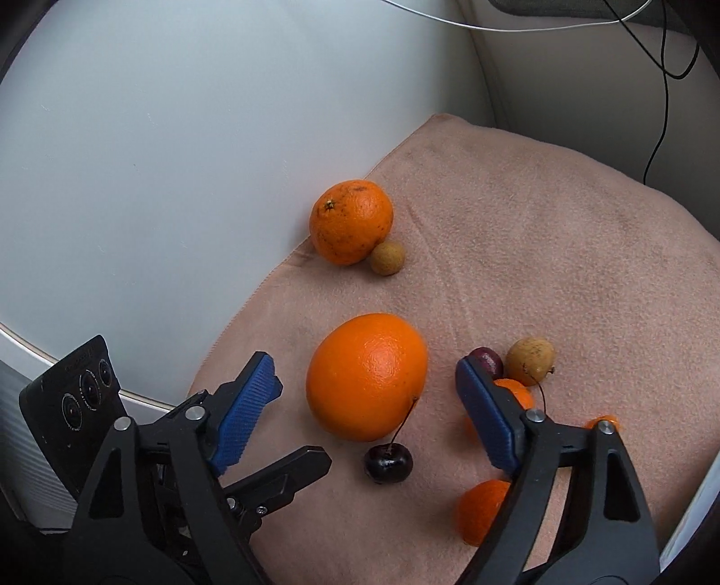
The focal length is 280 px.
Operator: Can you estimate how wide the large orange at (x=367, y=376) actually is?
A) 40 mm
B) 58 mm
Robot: B)
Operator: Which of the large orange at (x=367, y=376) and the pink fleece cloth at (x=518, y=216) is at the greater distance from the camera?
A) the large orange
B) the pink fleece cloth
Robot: B)
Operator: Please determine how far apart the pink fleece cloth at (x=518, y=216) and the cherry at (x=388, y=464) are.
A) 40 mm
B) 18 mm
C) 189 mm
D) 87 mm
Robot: C)
